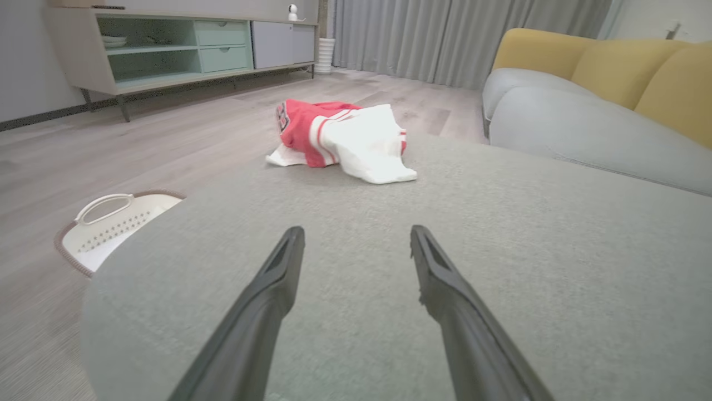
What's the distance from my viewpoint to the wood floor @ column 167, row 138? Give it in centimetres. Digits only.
124.3

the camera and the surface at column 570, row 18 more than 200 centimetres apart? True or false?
true

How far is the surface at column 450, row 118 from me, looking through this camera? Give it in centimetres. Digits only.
203.7

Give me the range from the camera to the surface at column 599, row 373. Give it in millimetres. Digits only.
152

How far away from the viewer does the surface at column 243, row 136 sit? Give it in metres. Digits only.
1.355

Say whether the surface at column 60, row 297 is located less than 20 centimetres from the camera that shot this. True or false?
false

